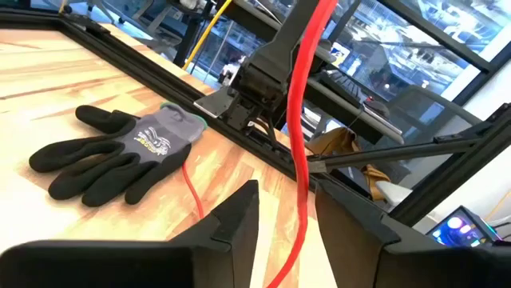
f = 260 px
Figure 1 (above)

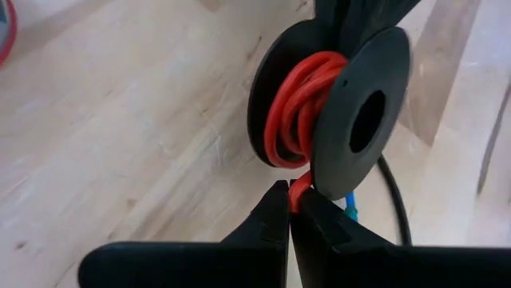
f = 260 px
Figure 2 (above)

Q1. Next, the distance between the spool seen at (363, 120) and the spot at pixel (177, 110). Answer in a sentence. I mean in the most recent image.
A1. The actual distance between the spool seen at (363, 120) and the spot at pixel (177, 110) is close to 9.4 centimetres.

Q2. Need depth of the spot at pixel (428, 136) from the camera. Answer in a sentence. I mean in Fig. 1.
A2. The spot at pixel (428, 136) sits 107.1 centimetres from the camera.

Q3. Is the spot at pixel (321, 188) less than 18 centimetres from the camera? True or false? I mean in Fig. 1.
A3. true

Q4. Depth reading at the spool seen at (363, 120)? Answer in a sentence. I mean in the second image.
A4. In camera coordinates, the spool seen at (363, 120) has a depth of 11.1 centimetres.

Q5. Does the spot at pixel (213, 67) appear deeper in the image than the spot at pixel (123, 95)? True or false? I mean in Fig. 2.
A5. true

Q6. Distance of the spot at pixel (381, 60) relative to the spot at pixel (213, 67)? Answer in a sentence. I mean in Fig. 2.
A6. The real-world distance between the spot at pixel (213, 67) and the spot at pixel (381, 60) is approximately 9.5 centimetres.

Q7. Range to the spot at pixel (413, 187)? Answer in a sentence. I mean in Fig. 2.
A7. The camera sees the spot at pixel (413, 187) at a depth of 16.9 centimetres.

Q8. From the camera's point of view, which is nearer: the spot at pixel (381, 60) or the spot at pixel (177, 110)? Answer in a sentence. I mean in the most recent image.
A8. Depth-wise, of the spot at pixel (381, 60) and the spot at pixel (177, 110), the nearer is the spot at pixel (381, 60).

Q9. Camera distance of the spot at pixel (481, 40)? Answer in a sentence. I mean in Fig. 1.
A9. The estimated depth of the spot at pixel (481, 40) from the camera is 267.8 centimetres.

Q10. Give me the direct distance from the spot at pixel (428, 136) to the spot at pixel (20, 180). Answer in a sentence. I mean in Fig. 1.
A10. A string stretched from the spot at pixel (428, 136) to the spot at pixel (20, 180) would measure 125.2 centimetres.

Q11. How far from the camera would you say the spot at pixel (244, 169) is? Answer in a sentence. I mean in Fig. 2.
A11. The distance between the lens and the spot at pixel (244, 169) is 14.0 centimetres.

